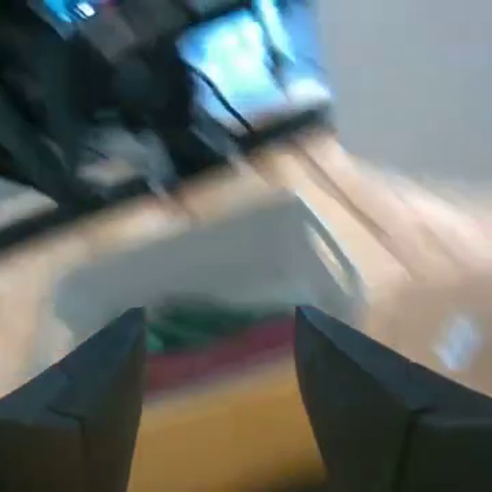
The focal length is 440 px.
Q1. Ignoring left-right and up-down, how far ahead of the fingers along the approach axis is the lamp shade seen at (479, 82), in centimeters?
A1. 0.7

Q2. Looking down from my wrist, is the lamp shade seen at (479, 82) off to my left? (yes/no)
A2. no

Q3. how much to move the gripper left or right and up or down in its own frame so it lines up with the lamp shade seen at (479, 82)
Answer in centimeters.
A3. right: 5.5; up: 5.6

